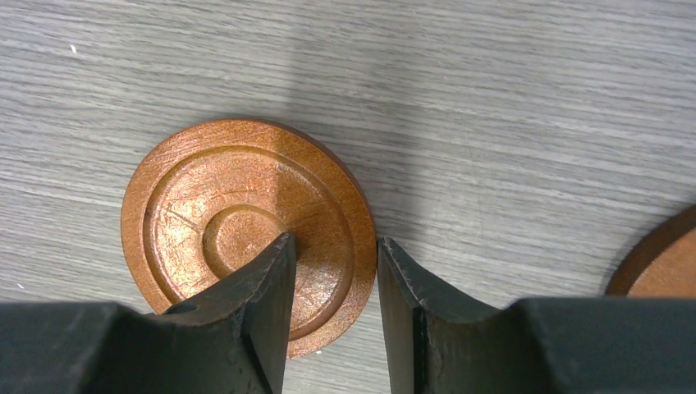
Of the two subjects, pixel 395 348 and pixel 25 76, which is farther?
pixel 25 76

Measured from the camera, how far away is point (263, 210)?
14.2 cm

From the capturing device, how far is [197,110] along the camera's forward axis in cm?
14.1

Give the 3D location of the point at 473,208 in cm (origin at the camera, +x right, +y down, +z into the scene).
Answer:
(5.2, 0.3, 14.2)

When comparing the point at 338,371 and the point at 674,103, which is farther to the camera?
the point at 338,371

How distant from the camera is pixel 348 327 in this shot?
15.3cm

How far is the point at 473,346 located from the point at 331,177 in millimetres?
94

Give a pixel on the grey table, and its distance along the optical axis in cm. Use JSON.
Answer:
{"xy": [509, 98], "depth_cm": 12.9}

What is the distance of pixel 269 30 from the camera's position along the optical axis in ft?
0.425

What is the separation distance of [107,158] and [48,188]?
0.114 feet

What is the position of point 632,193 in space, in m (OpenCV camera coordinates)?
(0.111, -0.003, 0.135)

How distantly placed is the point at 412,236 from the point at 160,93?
4.61 inches

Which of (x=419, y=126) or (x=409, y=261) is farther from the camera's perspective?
(x=419, y=126)

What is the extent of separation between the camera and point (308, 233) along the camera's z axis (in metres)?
0.143

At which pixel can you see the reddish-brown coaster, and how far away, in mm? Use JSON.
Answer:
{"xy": [222, 222], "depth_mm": 146}

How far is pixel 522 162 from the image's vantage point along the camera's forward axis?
0.135 metres

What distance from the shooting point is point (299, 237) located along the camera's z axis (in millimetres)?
144

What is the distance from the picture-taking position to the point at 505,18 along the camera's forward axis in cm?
12.1

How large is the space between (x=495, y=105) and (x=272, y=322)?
0.350ft
